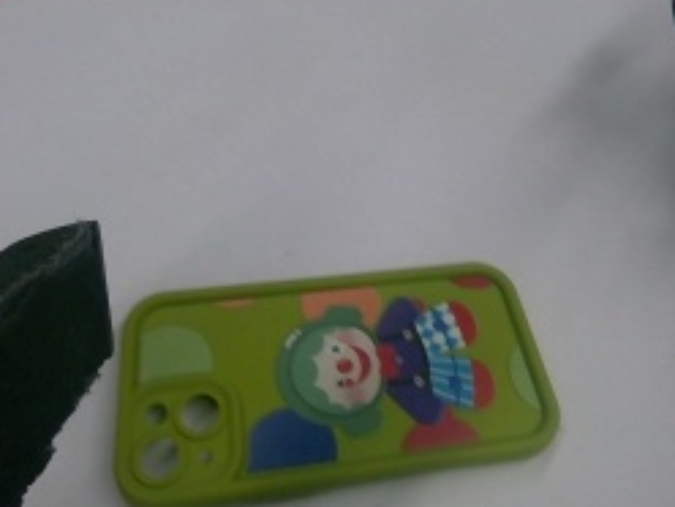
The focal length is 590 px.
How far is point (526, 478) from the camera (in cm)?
20.1
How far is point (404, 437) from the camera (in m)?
0.196
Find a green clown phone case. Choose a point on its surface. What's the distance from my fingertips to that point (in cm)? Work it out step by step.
Where the fingertips would meet: at (396, 238), depth ≈ 11.2 cm
Green clown phone case: at (308, 385), depth ≈ 20.4 cm
Ahead = object depth − fingertip depth = 20.4 − 11.2 = 9.2 cm
Right of the fingertips ≈ -2.2 cm
Down from the fingertips ≈ 5.7 cm
Total distance = √(ahead² + right² + down²) = √(9.2² + (-2.2)² + 5.7²) = 11.0 cm
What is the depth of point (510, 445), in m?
0.196
